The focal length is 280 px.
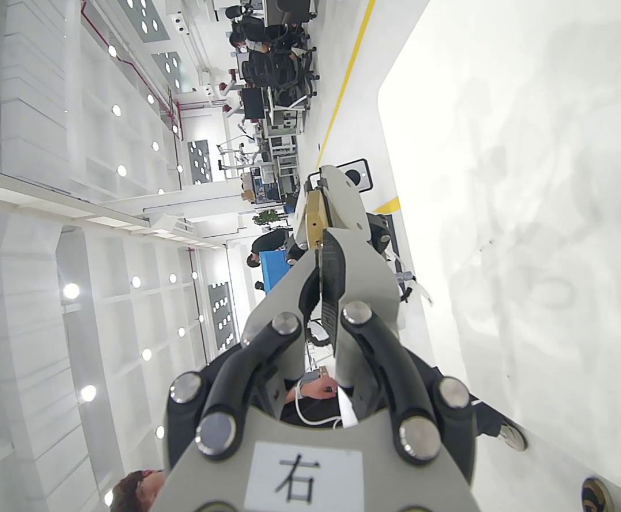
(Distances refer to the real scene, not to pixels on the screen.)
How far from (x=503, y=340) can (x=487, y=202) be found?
183 millimetres

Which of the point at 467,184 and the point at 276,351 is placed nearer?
the point at 276,351

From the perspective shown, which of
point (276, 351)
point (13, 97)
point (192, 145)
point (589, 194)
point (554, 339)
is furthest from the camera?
point (192, 145)

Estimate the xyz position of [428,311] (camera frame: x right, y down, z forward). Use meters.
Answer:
(0.237, 0.111, 0.560)

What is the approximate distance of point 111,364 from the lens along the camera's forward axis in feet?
11.686

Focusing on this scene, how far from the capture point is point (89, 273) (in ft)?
11.327

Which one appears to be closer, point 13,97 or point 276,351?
point 276,351

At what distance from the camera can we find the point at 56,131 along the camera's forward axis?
292.8 centimetres

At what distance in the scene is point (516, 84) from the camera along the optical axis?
268mm

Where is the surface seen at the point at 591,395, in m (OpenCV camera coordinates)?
(0.271, 0.134, 0.254)

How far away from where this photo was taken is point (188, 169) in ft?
19.250

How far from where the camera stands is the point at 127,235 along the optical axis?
428.4cm

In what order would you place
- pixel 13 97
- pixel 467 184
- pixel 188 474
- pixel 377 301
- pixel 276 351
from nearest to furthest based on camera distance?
pixel 188 474
pixel 276 351
pixel 377 301
pixel 467 184
pixel 13 97

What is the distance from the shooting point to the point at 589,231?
0.231 meters

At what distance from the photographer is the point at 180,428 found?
0.065 m

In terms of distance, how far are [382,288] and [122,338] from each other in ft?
15.600

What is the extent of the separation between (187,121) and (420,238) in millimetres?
6687

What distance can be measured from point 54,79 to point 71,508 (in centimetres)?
472.4

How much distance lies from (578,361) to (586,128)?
216 millimetres

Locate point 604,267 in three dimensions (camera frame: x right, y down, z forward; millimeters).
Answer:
(247, 10, 224)

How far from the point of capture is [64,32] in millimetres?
3025

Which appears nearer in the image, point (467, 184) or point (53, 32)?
point (467, 184)

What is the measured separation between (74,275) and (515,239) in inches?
170.93
